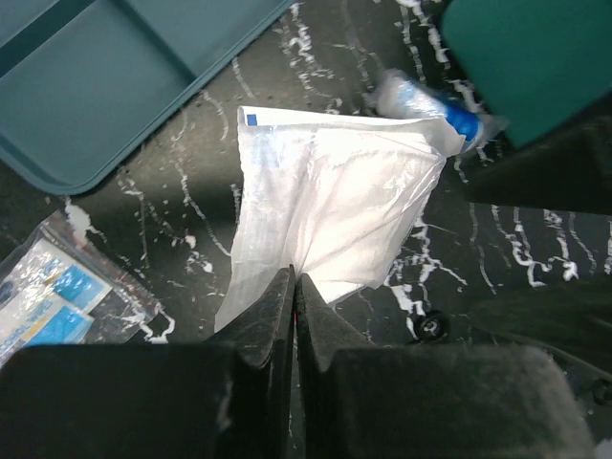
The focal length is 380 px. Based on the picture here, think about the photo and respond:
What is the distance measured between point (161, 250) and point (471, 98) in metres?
0.283

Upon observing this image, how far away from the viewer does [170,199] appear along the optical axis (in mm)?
248

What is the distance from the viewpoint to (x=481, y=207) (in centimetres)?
33.9

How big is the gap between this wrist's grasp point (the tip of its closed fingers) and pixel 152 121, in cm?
13.2

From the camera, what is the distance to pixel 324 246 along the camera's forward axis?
5.76 inches

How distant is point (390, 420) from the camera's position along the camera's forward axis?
3.0 cm

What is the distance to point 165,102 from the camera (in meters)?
0.238

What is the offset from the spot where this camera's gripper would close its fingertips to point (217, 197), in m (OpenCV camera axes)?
(-0.054, -0.043, 0.109)

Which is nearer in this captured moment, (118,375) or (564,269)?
(118,375)

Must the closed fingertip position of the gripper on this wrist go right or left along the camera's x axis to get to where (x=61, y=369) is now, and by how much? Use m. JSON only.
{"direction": "left", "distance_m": 0.019}

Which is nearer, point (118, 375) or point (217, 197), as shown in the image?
point (118, 375)

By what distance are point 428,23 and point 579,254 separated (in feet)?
0.946

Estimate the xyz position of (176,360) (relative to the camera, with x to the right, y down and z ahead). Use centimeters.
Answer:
(-1.1, 1.1, 3.3)

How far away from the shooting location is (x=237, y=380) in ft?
0.131

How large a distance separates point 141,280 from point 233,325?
0.180 metres

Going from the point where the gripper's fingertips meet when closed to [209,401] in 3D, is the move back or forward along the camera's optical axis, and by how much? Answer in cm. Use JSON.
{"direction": "back", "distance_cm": 11.7}

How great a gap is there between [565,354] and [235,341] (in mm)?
125

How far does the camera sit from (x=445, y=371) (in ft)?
0.106

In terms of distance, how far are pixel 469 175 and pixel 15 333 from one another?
352 millimetres

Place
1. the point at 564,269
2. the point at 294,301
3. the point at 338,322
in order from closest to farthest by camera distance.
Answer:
the point at 338,322
the point at 294,301
the point at 564,269

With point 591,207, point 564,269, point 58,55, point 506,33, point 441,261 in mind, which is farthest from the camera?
point 564,269

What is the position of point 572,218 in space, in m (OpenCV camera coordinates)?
(0.282, -0.014, 0.383)

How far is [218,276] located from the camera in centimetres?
26.4

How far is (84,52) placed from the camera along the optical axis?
8.68 inches

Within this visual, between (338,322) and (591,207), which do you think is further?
(591,207)

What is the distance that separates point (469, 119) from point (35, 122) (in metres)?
0.294

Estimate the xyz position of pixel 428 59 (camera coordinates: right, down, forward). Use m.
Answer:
(0.106, -0.141, 0.304)
